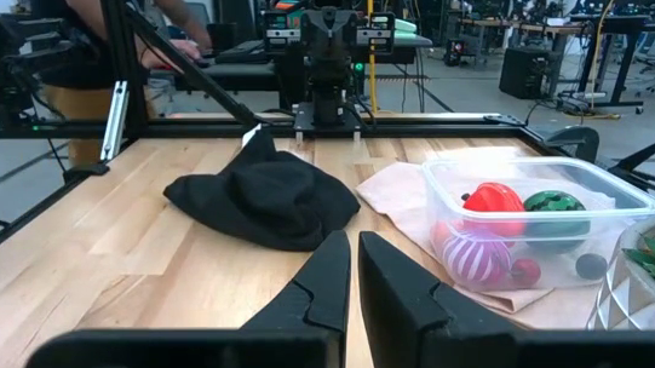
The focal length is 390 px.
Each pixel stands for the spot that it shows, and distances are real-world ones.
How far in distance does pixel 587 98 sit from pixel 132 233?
4.326 m

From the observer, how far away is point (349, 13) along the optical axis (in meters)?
0.515

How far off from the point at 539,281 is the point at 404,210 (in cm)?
16.9

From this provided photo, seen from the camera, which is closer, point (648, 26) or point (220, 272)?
point (220, 272)

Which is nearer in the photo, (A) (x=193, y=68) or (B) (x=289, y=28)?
(B) (x=289, y=28)

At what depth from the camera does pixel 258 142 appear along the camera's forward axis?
0.574 metres

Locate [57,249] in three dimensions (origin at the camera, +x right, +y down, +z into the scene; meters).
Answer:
(-0.270, 0.066, 0.389)

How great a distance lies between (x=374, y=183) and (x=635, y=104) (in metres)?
4.255

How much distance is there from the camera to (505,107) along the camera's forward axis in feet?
11.751

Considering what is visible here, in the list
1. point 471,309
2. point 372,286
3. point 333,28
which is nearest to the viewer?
point 471,309

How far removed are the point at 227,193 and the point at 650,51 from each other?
522.3 centimetres

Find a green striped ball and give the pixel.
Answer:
(556, 207)

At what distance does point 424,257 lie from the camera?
391 mm

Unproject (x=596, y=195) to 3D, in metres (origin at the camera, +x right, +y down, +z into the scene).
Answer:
(0.254, 0.011, 0.375)

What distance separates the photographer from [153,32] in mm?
676

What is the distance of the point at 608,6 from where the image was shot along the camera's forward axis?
3485mm

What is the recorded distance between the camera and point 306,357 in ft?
0.119

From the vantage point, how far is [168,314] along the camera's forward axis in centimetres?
31.4
